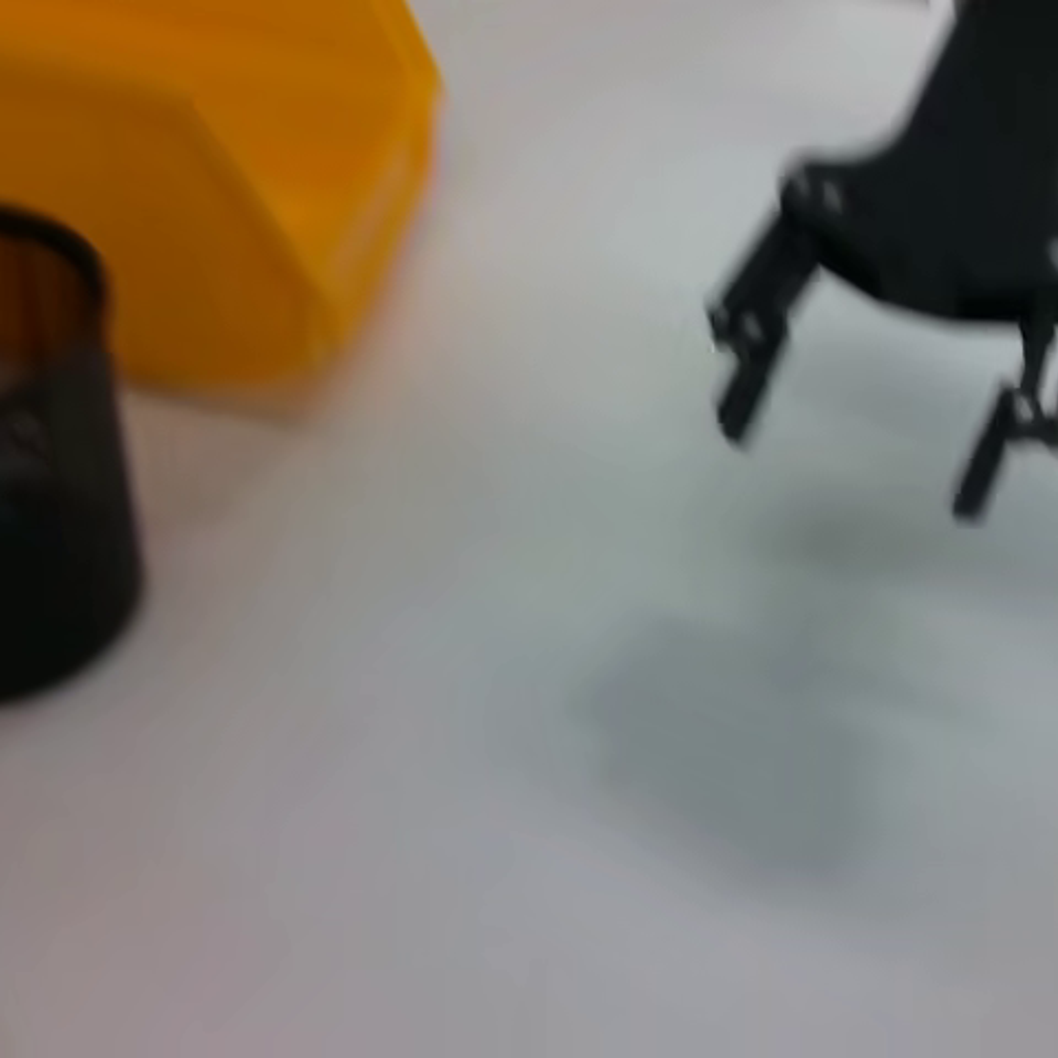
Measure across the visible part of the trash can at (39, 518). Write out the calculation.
Actual size ≈ 11.8 cm
Edge pixels: (39, 219), (39, 691)
Size in pixels = 691 - 219 = 472 px
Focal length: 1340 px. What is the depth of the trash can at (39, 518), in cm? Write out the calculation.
Distance from the camera = focal length × actual size / size in pixels = 1340 × 11.8 / 472 = 33.5 cm
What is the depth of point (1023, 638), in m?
0.409
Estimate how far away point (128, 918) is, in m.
0.310
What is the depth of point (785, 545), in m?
0.421
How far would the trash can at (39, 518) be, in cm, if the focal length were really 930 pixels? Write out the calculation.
Distance from the camera = focal length × actual size / size in pixels = 930 × 11.8 / 472 = 23.2 cm
